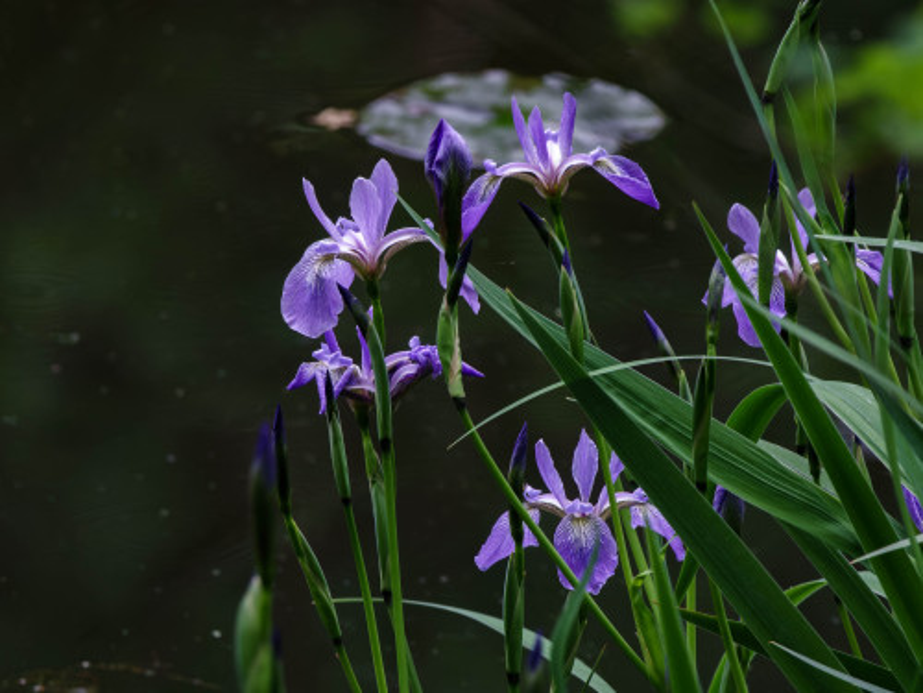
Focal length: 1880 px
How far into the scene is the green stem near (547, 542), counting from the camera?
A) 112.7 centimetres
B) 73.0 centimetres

B)

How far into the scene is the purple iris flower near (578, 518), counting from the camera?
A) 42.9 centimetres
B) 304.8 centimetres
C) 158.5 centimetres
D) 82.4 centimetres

D)

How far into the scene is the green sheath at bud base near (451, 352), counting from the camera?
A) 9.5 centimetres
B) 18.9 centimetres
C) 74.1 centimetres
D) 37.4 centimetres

C)

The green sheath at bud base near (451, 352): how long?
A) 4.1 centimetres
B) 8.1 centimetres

A)

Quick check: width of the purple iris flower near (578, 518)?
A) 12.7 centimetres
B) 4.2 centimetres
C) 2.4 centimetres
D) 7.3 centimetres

D)

